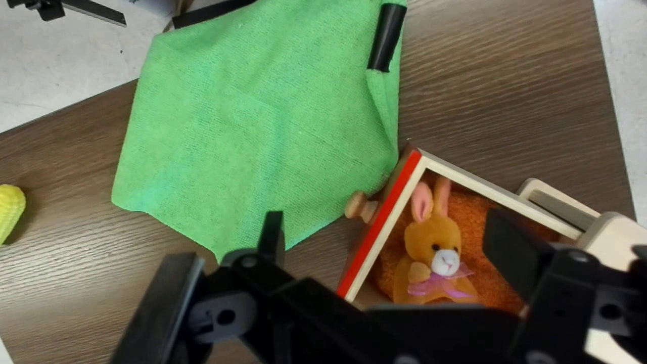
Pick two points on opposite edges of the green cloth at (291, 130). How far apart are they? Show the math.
Physical size ≈ 23.5 cm
Endpoints: (127, 130), (397, 130)
Size in the image = 397 − 127 = 270 px
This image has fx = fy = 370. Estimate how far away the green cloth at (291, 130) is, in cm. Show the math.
Depth = focal length × physical size / size in the image = 370 × 23.5 / 270 = 32.2 cm
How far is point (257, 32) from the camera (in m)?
0.301
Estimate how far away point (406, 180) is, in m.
0.243
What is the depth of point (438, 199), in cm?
26.4
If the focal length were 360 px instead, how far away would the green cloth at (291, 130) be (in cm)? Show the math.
Depth = focal length × physical size / size in the image = 360 × 23.5 / 270 = 31.3 cm
